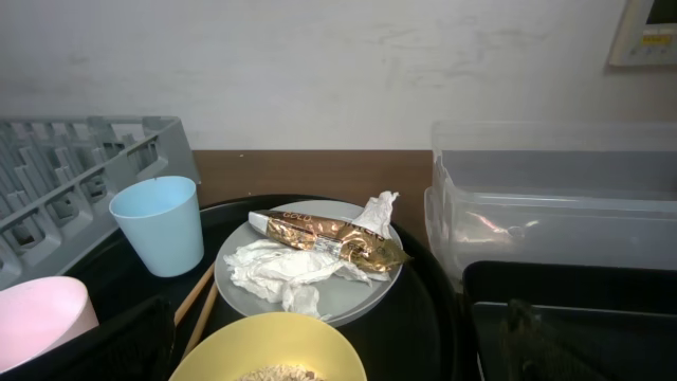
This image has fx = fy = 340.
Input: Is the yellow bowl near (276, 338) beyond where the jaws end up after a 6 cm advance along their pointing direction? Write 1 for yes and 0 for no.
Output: 1
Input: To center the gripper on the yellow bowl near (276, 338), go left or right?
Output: Going by the photo, left.
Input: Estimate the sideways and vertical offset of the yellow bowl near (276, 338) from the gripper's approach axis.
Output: Go 4.4 cm to the left and 13.3 cm down.
